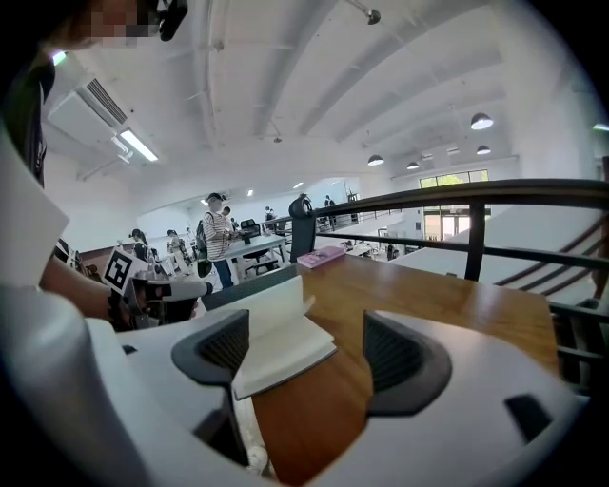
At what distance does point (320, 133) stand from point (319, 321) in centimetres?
533.3

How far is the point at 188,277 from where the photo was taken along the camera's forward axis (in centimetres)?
353.6

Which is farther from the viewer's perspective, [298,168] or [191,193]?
[298,168]

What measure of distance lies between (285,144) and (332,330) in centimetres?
498.4

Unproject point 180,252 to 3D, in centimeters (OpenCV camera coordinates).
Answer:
(-375.8, 35.6, 355.4)

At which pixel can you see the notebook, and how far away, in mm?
[281,337], 297 mm

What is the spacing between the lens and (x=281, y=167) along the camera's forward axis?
412.2 cm

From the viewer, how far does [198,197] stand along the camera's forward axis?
10.799 ft

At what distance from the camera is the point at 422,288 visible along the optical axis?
0.342 meters

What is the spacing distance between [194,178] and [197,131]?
1.214 meters

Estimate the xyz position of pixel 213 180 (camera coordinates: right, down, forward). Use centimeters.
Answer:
(-242.6, -163.3, 330.9)

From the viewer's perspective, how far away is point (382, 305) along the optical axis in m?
0.331

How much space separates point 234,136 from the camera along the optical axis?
3.098 meters

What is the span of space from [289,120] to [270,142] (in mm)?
892

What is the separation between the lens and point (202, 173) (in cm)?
313.5

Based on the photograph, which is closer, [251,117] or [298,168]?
[251,117]

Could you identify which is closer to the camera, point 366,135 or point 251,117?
point 251,117

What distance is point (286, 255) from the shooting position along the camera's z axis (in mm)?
1884
